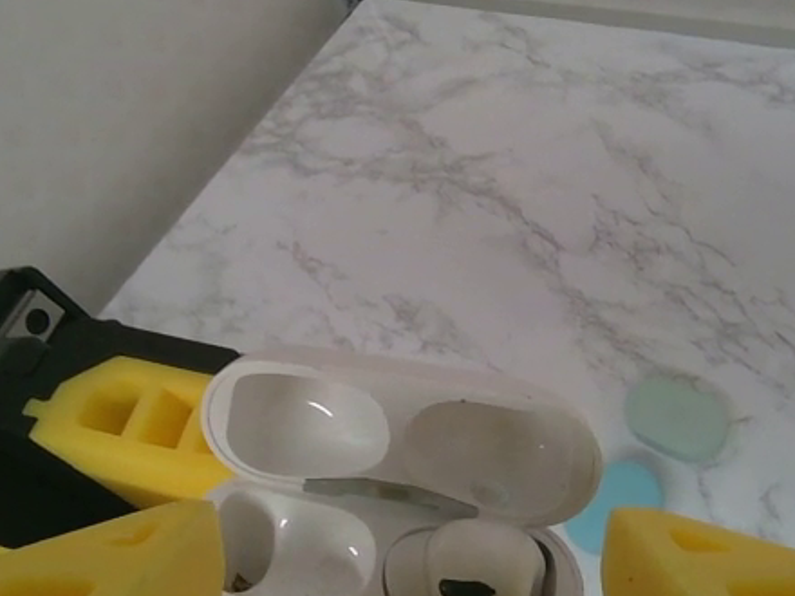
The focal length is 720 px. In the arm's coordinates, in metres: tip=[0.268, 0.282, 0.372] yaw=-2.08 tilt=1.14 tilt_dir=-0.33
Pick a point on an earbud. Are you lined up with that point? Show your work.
Earbud: pixel (470, 575)
Spot straight below the gripper: (434, 552)
Offset right in the picture ≈ 0.005 m
Offset up in the picture ≈ -0.003 m
Picture right, in the arm's axes = (cos(yaw), sin(yaw)) = (cos(-2.08), sin(-2.08)) = (-0.487, -0.873)
Picture up, in the arm's axes = (-sin(yaw), cos(yaw)) = (0.873, -0.487)
Move = offset right × picture right + offset up × picture up = 0.005 × (-0.487, -0.873) + (-0.003) × (0.873, -0.487) = (-0.005, -0.003) m
Goal = tip + move = (0.268, 0.282) + (-0.005, -0.003) = (0.263, 0.279) m
Length of the move = √((-0.005)² + (-0.003)²) = 0.006 m
Lined up (within 0.02 m)? 0.006 < 0.02, so yes
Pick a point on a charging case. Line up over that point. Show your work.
Charging case: pixel (355, 452)
Spot straight below the gripper: (434, 552)
Offset right in the picture ≈ -0.010 m
Offset up in the picture ≈ 0.014 m
Picture right, in the arm's axes = (cos(yaw), sin(yaw)) = (cos(-2.08), sin(-2.08)) = (-0.487, -0.873)
Picture up, in the arm's axes = (-sin(yaw), cos(yaw)) = (0.873, -0.487)
Move = offset right × picture right + offset up × picture up = -0.010 × (-0.487, -0.873) + 0.014 × (0.873, -0.487) = (0.017, 0.002) m
Goal = tip + move = (0.268, 0.282) + (0.017, 0.002) = (0.285, 0.284) m
Length of the move = √(0.017² + 0.002²) = 0.017 m
Lined up before the move (within 0.02 m)? 0.017 < 0.02, so yes
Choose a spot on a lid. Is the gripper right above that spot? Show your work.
Lid: pixel (293, 416)
Spot straight below the gripper: (434, 552)
Offset right in the picture ≈ -0.018 m
Offset up in the picture ≈ 0.018 m
Picture right, in the arm's axes = (cos(yaw), sin(yaw)) = (cos(-2.08), sin(-2.08)) = (-0.487, -0.873)
Picture up, in the arm's axes = (-sin(yaw), cos(yaw)) = (0.873, -0.487)
Move = offset right × picture right + offset up × picture up = -0.018 × (-0.487, -0.873) + 0.018 × (0.873, -0.487) = (0.024, 0.007) m
Goal = tip + move = (0.268, 0.282) + (0.024, 0.007) = (0.292, 0.289) m
Length of the move = √(0.024² + 0.007²) = 0.025 m
Lined up (within 0.02 m)? 0.025 ≥ 0.02, so no
